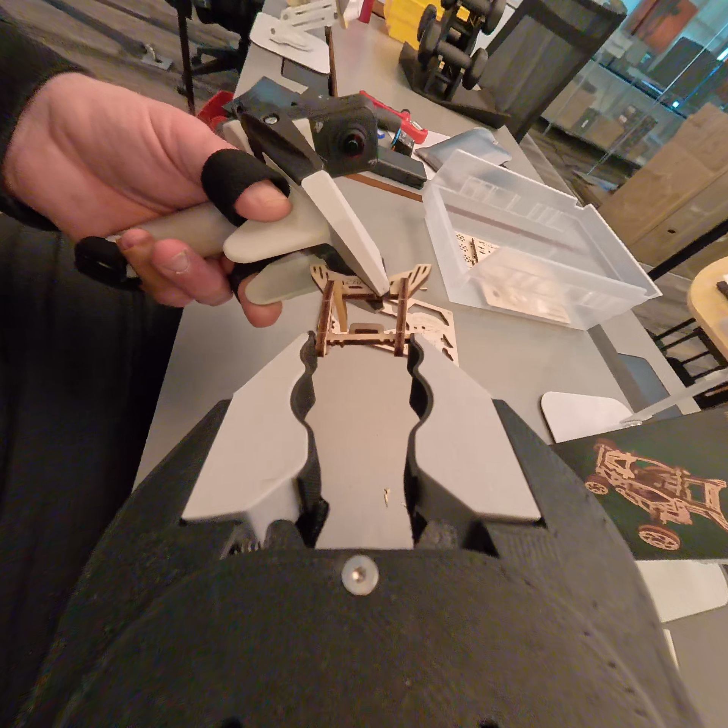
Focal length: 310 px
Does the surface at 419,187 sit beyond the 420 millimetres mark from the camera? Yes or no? yes
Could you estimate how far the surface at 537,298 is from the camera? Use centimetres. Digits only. 41.8
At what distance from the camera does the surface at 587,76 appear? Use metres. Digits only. 3.700
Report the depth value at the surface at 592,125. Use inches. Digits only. 161.1
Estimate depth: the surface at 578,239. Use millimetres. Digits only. 532
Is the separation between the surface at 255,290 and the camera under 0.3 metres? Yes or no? yes
